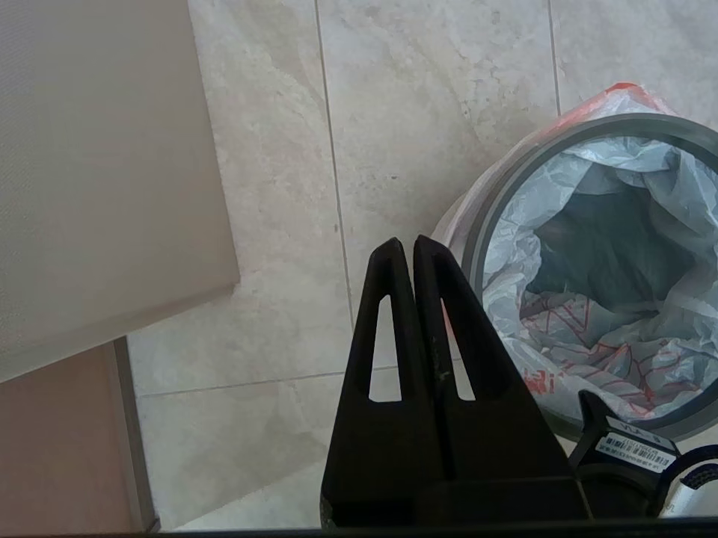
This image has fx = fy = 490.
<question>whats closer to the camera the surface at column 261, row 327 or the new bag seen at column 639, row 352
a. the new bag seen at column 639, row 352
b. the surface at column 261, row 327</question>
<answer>a. the new bag seen at column 639, row 352</answer>
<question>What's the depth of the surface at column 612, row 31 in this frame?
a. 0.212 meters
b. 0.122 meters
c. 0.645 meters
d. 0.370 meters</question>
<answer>c. 0.645 meters</answer>
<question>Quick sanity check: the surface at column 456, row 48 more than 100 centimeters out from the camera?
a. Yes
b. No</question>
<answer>b. No</answer>
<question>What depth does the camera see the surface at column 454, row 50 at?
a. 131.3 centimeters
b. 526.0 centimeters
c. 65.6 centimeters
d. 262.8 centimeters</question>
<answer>c. 65.6 centimeters</answer>
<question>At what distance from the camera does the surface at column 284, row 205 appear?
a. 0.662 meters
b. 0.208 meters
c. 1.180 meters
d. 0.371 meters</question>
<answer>a. 0.662 meters</answer>
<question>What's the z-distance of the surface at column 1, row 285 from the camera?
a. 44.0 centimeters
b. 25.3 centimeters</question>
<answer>b. 25.3 centimeters</answer>
